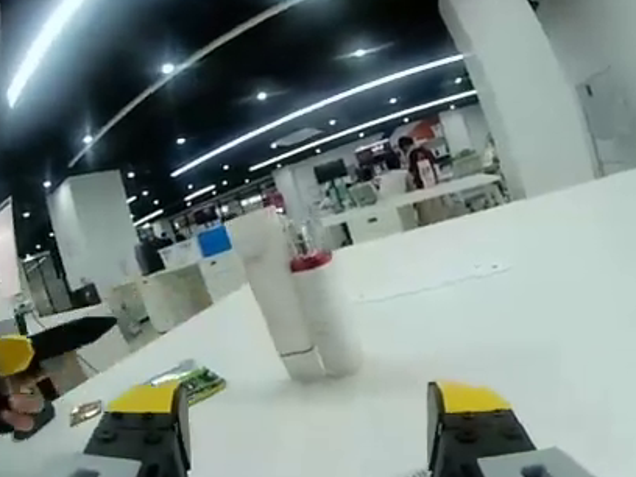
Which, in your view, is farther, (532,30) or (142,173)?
(142,173)

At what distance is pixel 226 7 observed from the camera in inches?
90.92

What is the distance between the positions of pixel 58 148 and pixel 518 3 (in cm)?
534.4

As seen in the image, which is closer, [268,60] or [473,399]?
[473,399]

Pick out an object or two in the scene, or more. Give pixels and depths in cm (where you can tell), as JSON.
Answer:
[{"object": "tall white tube", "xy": [273, 295], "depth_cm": 33.3}, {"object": "white table", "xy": [613, 298]}, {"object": "red-capped bottle", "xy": [323, 314], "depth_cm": 31.4}]

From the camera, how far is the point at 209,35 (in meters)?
2.607

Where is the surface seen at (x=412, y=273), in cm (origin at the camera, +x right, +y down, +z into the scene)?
(17.4, 6.4, 59.0)

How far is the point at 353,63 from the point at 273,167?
2.188 m

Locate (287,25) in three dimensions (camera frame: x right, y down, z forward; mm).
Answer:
(-297, -2205, 2896)

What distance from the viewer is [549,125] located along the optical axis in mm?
2012

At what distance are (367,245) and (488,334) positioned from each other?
2.507 feet

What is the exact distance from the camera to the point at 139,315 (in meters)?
3.844

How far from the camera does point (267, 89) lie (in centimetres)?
415.5

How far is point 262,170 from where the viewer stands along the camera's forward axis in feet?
17.444

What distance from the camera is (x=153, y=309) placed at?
3.457 m

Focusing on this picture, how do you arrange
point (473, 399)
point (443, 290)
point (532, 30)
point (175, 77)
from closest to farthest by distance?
point (473, 399)
point (443, 290)
point (532, 30)
point (175, 77)

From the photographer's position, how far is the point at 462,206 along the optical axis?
12.122ft

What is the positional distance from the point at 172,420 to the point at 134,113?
438.5cm
